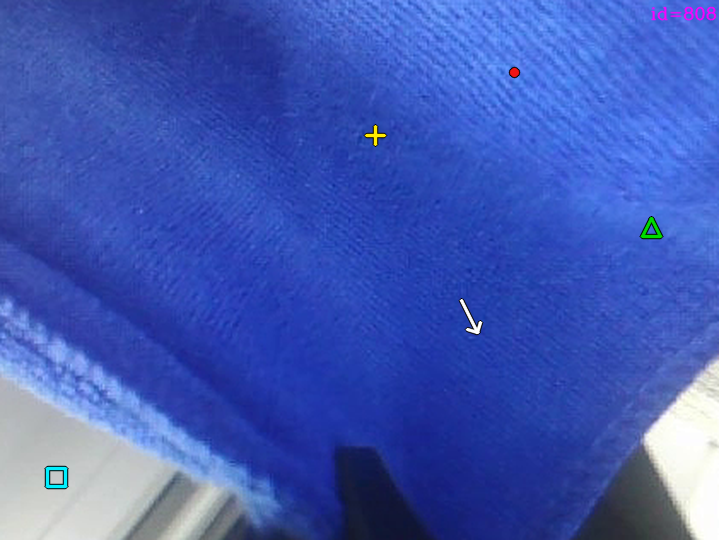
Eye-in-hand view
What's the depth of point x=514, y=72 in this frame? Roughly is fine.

12 cm.

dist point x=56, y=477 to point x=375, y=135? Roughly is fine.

23 cm.

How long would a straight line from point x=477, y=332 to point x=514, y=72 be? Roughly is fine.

4 cm.

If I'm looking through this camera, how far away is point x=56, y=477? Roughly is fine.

30 cm.

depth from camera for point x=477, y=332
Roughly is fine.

13 cm.

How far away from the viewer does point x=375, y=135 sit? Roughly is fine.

13 cm.

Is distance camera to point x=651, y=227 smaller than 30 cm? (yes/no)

Yes.

